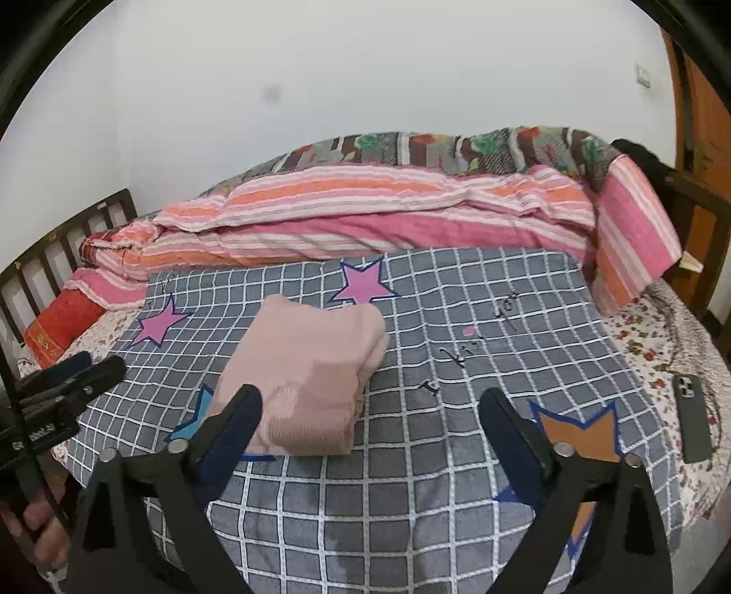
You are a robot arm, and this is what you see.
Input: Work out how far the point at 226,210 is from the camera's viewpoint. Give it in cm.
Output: I'd say 54.3 cm.
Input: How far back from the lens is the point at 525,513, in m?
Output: 0.181 m from the camera.
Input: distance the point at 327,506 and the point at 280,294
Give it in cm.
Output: About 36.0 cm apart.
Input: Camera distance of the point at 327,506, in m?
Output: The camera is 0.218 m from the point at 327,506.
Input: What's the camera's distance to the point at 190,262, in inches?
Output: 23.5 in.
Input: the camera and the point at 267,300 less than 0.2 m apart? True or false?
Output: false
